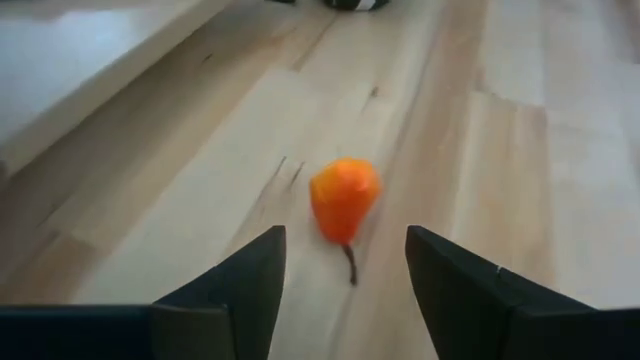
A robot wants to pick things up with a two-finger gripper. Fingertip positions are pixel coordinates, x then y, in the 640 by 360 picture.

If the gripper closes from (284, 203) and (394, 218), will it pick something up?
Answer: Yes

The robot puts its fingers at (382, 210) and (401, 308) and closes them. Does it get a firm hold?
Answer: No

